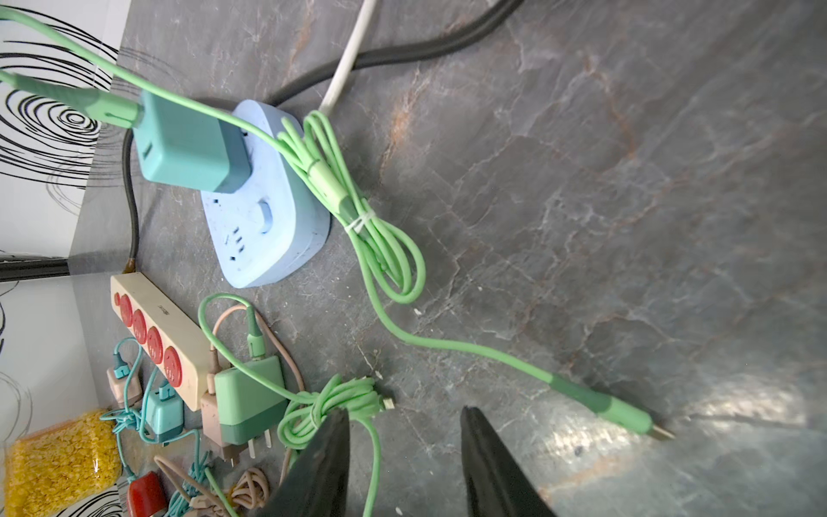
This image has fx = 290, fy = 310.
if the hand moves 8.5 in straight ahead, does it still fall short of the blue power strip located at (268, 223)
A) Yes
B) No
B
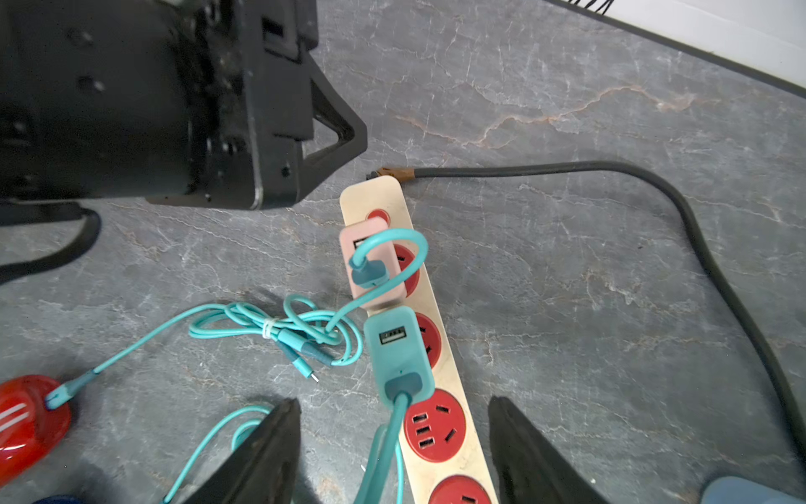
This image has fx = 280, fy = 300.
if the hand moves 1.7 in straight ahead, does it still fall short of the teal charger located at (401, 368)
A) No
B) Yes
A
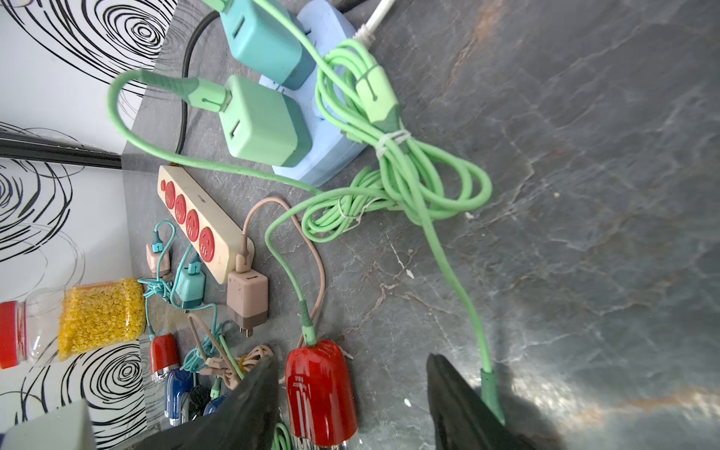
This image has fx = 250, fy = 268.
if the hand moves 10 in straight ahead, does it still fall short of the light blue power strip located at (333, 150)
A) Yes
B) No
B
